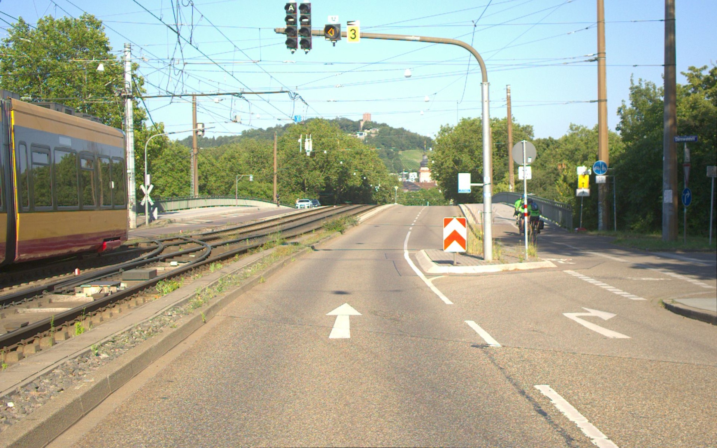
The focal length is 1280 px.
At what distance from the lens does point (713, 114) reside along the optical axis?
49278mm

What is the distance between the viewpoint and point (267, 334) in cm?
1491

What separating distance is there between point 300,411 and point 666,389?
10.5ft

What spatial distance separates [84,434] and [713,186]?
45.4m

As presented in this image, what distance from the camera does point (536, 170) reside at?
31.1 metres

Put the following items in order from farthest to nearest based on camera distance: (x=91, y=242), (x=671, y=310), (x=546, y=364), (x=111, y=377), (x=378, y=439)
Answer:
(x=91, y=242)
(x=671, y=310)
(x=546, y=364)
(x=111, y=377)
(x=378, y=439)

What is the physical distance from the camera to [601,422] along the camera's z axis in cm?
898

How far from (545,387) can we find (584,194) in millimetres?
48169

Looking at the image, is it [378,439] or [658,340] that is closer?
[378,439]

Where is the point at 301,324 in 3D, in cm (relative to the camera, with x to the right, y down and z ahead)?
(-69, 131, 1615)

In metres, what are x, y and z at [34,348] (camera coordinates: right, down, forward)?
(-3.24, 1.29, 12.90)

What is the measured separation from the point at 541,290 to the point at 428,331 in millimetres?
8028

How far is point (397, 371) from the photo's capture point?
11575mm

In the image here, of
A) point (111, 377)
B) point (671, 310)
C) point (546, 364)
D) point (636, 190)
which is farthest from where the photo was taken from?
point (636, 190)

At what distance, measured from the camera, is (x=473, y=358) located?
12.6 meters

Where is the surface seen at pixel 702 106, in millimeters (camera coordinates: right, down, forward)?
(13650, -4425, 50337)

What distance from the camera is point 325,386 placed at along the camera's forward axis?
10.6 metres

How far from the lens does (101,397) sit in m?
9.35

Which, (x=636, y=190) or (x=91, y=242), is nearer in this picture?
(x=91, y=242)

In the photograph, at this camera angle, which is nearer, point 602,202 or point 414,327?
point 414,327

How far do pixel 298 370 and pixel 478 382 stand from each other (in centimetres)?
172

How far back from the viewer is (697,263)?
106 feet

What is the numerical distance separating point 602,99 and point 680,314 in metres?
39.5
